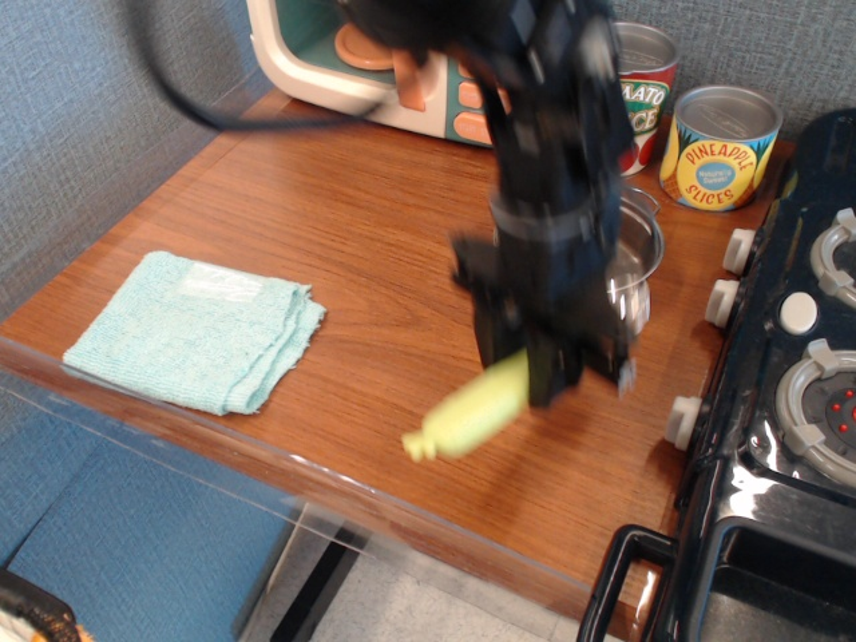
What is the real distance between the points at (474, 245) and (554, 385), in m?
0.07
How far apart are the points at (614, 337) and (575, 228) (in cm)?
4.9
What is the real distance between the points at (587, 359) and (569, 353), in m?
0.008
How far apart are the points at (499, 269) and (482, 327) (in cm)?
3.9
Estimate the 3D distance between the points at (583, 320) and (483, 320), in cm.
5.4
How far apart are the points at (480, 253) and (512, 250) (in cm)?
3.8
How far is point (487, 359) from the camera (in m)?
0.39
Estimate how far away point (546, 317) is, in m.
0.34
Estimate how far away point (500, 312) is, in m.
0.36
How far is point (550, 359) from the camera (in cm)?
34.4
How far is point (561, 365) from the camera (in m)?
0.34
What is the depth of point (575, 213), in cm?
30.9
